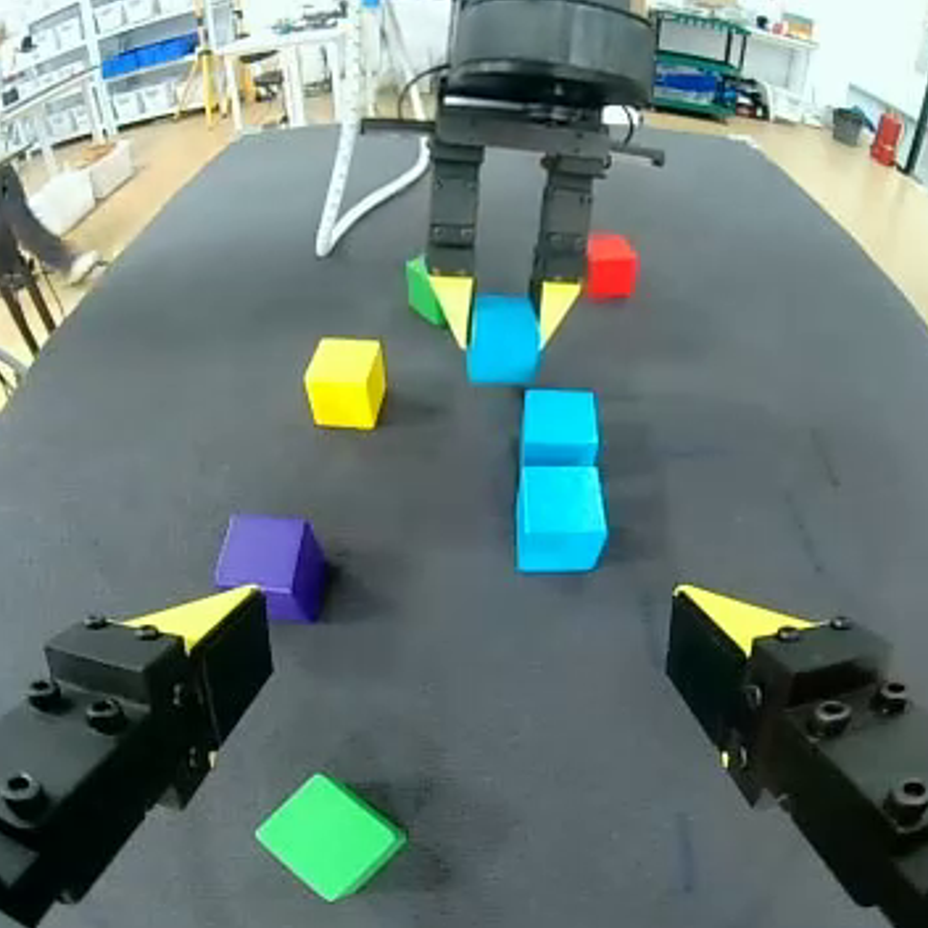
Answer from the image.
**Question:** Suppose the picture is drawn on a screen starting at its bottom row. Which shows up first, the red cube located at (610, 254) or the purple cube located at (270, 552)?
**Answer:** the purple cube

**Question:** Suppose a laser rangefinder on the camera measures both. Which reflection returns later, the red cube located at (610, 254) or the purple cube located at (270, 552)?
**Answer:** the red cube

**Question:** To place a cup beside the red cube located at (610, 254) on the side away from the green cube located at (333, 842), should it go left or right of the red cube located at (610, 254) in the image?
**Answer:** right

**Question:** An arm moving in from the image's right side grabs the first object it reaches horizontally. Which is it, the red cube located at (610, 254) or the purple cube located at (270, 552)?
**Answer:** the red cube

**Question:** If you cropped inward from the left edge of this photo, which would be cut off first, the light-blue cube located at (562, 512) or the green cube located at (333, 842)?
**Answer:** the green cube

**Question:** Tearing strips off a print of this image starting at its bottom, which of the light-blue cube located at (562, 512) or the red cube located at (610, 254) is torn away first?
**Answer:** the light-blue cube

